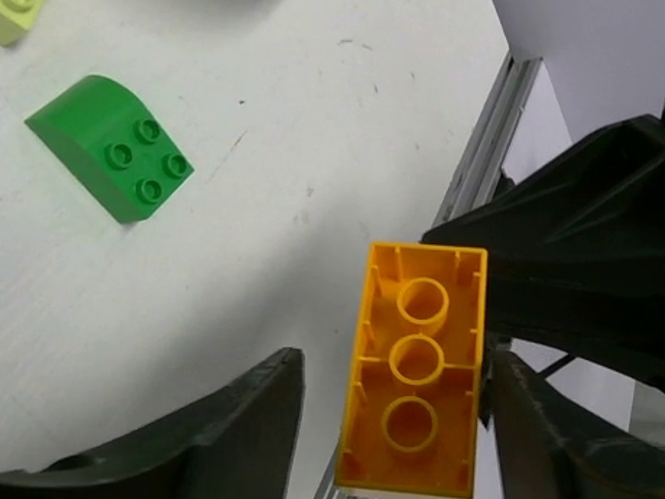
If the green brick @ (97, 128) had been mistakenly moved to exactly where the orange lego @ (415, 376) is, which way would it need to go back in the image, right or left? Left.
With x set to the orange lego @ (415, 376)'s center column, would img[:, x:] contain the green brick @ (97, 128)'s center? No.
